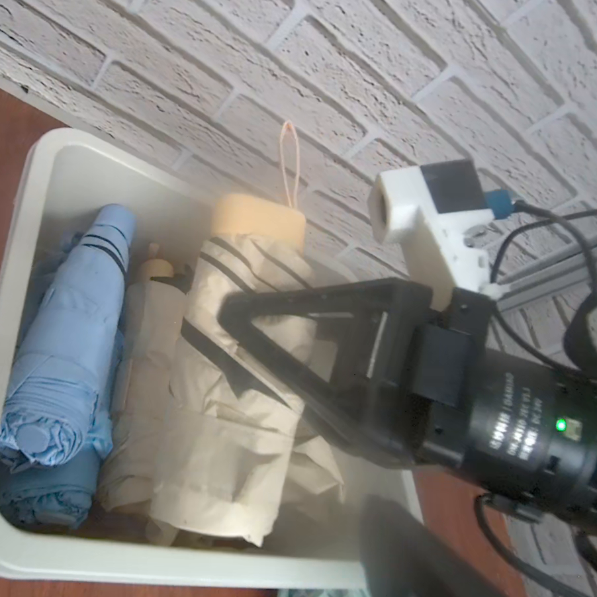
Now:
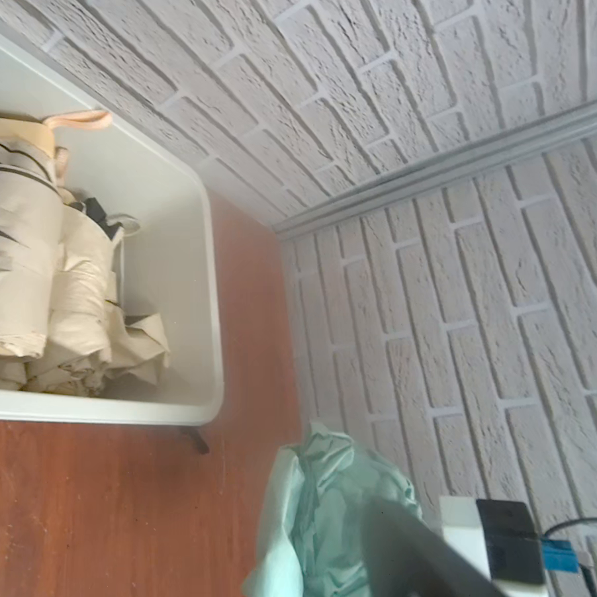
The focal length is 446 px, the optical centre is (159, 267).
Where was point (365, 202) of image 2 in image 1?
[556, 278]
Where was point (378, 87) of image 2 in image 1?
[555, 146]
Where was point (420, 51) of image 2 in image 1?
out of view
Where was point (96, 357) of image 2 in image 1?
hidden
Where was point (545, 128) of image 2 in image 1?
out of view
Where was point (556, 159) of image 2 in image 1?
out of view
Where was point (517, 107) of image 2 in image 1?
out of view
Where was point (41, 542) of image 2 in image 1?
out of view
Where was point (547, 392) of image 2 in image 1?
out of view
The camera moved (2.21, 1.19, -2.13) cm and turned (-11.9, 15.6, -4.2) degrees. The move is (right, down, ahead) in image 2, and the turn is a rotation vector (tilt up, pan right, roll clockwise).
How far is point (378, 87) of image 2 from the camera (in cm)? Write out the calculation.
In image 1: (555, 146)
Lens distortion: small, but non-square pixels can throw off triangulation
Depth by eye ~ 63.2 cm
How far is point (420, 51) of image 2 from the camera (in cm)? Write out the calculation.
In image 1: out of view, so can't triangulate
Depth by eye ~ 57.6 cm
